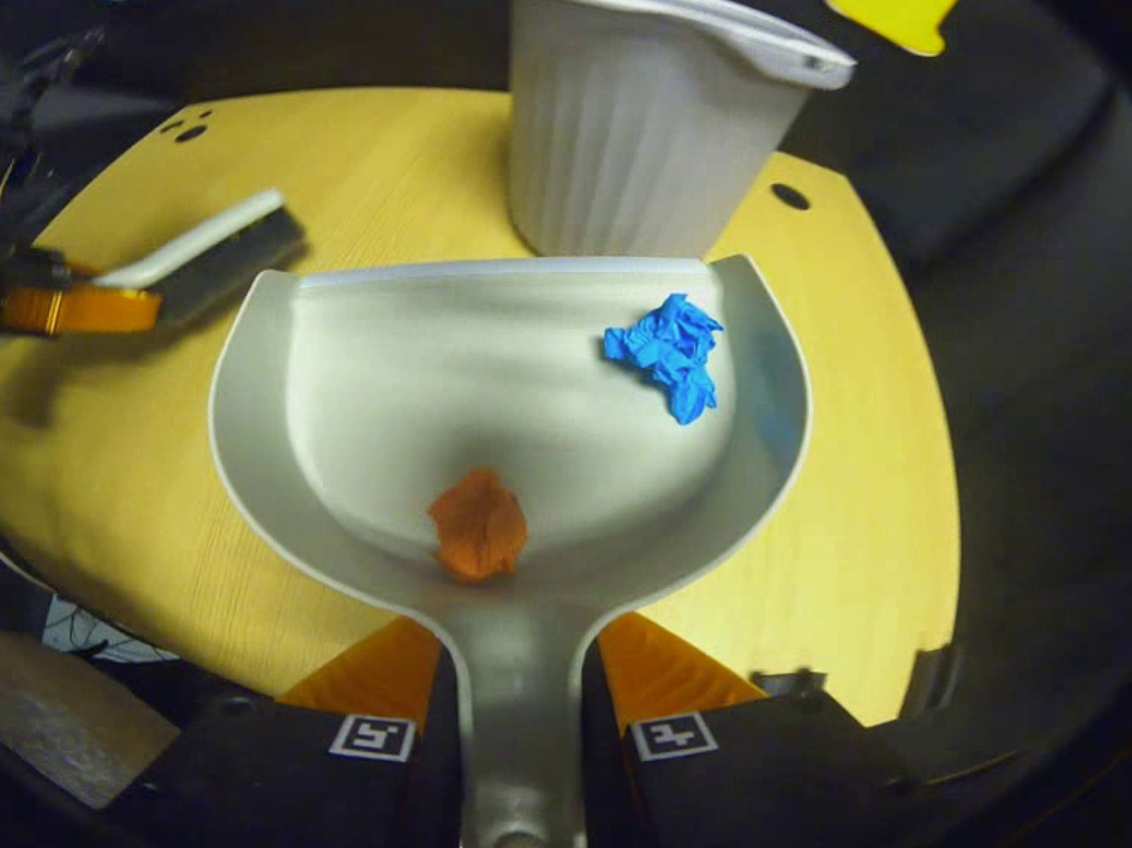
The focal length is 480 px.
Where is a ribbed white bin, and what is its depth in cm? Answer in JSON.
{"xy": [664, 78], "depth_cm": 17.6}
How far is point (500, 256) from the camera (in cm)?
37.0
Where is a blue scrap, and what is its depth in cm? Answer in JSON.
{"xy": [664, 344], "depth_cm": 18.9}
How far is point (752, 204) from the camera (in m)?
0.425
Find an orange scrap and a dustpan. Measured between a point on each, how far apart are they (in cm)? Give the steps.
Orange scrap: at (477, 512), depth ≈ 17.0 cm
Dustpan: at (411, 374), depth ≈ 19.9 cm
Offset across the image ≈ 6.6 cm
Depth offset = 19.9 - 17.0 = 2.9 cm
Total distance = √(offset across the image² + depth offset²) = √(6.6² + 2.9²) = 7.2 cm
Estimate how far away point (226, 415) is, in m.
0.149
